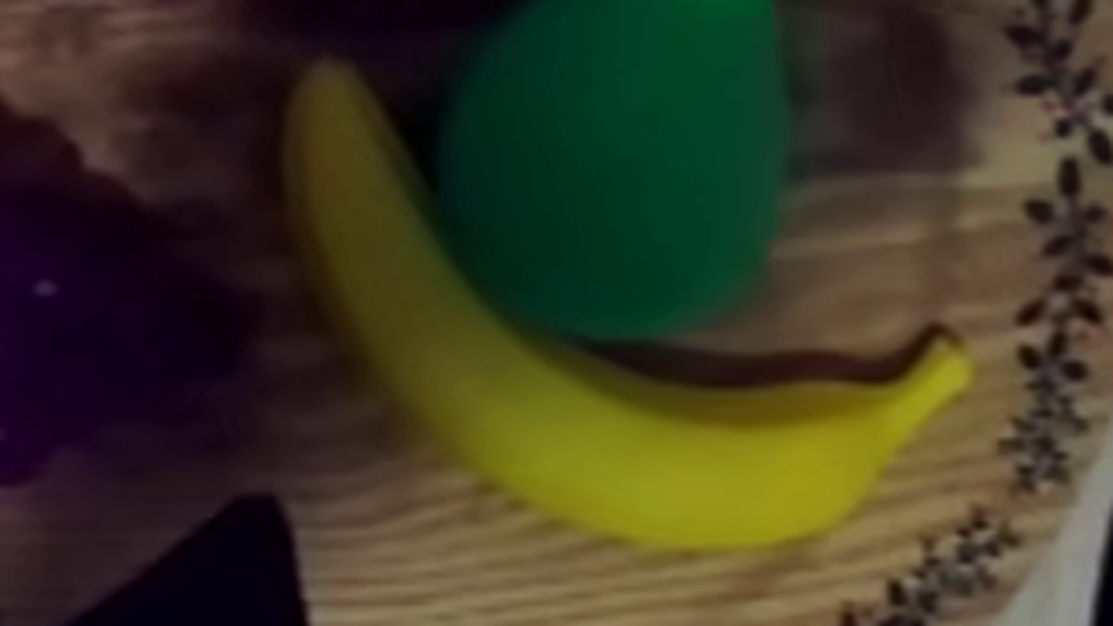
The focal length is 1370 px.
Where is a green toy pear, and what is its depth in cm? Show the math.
Pixel: (614, 134)
Edge pixels: (451, 109), (786, 87)
Size in the image = sqrt((786 - 451)^2 + (109 - 87)^2) = 336 px
Actual size ≈ 6.1 cm
Distance from the camera = focal length * actual size / size in the image = 1370 * 6.1 / 336 = 24.9 cm
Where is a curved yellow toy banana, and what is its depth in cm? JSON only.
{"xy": [663, 463], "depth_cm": 26.3}
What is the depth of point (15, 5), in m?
0.243
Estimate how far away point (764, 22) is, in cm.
24.6
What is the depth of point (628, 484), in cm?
26.2
